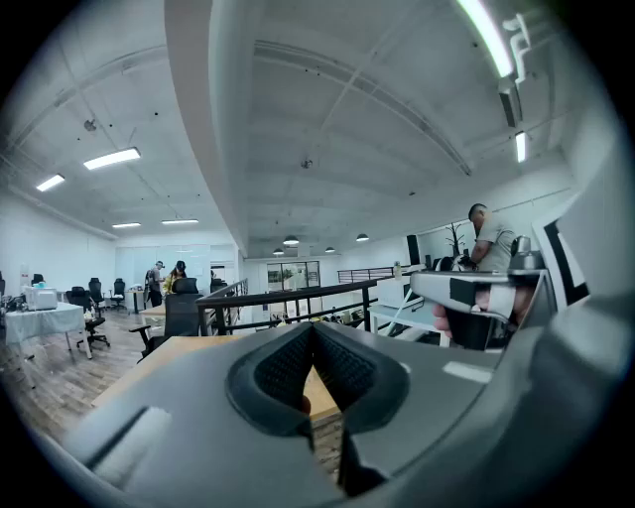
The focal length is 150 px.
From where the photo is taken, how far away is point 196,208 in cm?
453.0

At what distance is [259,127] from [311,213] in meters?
4.15

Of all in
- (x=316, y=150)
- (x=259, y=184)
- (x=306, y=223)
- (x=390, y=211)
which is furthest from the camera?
(x=306, y=223)

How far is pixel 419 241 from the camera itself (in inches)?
240.50

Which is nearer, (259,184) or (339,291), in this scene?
(339,291)

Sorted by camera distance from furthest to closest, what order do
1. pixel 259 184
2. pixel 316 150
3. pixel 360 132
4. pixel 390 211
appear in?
pixel 390 211, pixel 259 184, pixel 316 150, pixel 360 132

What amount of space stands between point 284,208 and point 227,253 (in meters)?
2.87

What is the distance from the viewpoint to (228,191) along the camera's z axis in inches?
65.38

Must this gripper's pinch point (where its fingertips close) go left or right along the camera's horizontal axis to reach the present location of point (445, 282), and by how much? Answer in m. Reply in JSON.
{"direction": "right", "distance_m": 0.102}

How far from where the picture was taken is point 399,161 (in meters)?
3.26

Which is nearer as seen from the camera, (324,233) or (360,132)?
(360,132)

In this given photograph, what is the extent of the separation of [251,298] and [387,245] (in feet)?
22.12

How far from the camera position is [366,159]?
3236 millimetres

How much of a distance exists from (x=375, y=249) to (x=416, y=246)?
1.93m

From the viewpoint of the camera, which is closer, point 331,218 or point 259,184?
point 259,184

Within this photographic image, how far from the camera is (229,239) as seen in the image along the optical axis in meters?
5.38

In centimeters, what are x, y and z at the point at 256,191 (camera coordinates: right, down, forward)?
(-178.6, -182.2, 419.0)

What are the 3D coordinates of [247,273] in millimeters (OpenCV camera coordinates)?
(-3339, 1064, 6954)

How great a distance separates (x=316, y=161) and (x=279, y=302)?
10.925 ft

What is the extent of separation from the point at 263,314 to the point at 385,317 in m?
7.42

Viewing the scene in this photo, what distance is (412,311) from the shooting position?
1091 mm

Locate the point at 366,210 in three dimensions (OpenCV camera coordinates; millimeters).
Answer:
(2300, -1845, 6379)

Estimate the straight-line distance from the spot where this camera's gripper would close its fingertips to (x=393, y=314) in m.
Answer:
1.34

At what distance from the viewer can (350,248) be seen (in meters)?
7.44

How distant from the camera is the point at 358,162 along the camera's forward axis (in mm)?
3349

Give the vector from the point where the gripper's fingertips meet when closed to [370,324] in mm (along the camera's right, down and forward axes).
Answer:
(602, 757, 1390)

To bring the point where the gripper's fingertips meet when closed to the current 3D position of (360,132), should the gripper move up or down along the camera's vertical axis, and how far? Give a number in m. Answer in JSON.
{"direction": "up", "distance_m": 2.432}
